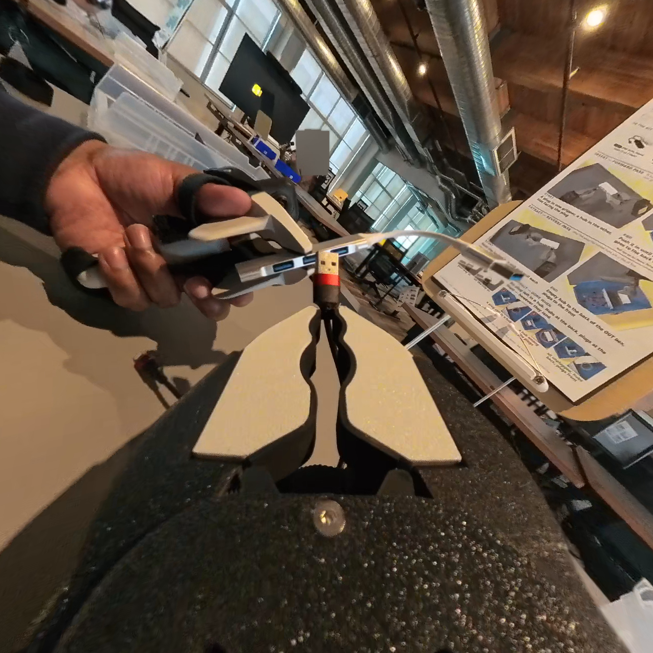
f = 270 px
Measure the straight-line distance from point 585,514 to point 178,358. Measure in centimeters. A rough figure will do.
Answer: About 189 cm.
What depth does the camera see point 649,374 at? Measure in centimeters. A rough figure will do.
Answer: About 34 cm.
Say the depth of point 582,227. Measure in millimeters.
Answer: About 432 mm.
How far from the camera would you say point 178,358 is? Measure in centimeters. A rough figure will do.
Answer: About 22 cm.
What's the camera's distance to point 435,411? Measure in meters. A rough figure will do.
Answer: About 0.08 m.
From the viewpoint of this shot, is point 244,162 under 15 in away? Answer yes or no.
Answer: No.
